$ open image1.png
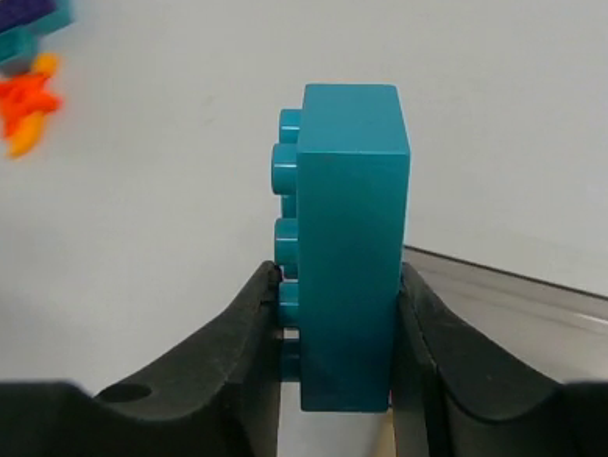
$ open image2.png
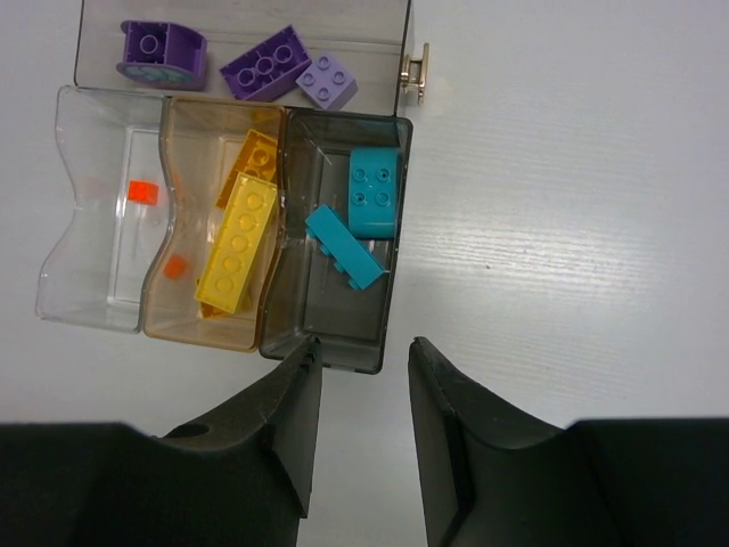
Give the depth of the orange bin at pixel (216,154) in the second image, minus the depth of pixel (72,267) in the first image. -11 cm.
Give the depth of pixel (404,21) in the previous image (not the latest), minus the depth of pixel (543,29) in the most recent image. 9 cm.
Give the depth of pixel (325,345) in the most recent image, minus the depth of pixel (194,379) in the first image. 25 cm.
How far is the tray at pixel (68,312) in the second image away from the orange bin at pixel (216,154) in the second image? 16 cm.
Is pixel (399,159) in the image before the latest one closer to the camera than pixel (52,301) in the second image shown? Yep.
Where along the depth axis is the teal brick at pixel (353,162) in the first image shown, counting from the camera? 10 cm.
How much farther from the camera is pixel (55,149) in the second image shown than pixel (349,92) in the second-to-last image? 24 cm.
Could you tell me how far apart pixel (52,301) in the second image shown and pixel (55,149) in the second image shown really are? 14 cm.
